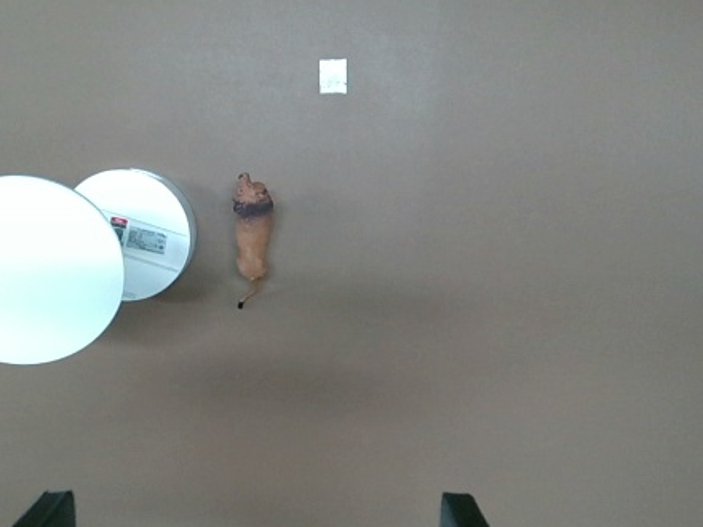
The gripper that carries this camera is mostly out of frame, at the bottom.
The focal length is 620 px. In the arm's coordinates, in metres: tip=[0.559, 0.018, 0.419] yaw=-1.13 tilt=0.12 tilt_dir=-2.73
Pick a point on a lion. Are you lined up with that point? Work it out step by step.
Lion: pixel (250, 240)
Spot straight below the gripper: (289, 246)
Gap right in the image: about -0.032 m
Gap up in the image: about 0.014 m
Image right, in the arm's axes = (cos(yaw), sin(yaw)) = (cos(-1.13), sin(-1.13)) = (0.427, -0.904)
Image up, in the arm's axes = (-sin(yaw), cos(yaw)) = (0.904, 0.427)
Move = gap right * image right + gap up * image up = -0.032 * (0.427, -0.904) + 0.014 * (0.904, 0.427) = (-0.001, 0.035) m
New position = tip + move = (0.559, 0.018) + (-0.001, 0.035) = (0.558, 0.053) m
Distance to move = sqrt((-0.001)^2 + 0.035^2) = 0.035 m
Lined up (within 0.02 m)? 0.035 >= 0.02, so no
